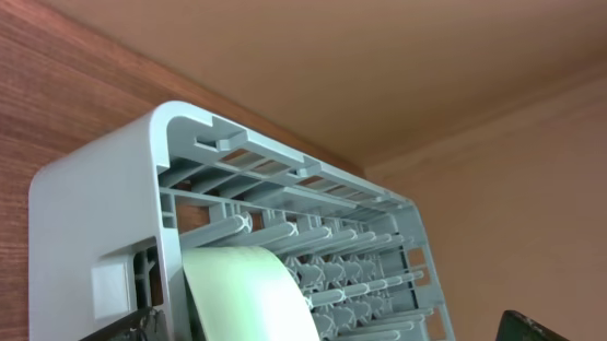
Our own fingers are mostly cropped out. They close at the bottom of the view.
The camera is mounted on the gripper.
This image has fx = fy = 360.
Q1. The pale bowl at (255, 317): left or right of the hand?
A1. left

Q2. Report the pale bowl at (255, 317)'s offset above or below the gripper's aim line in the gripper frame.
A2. down: 1.5 inches

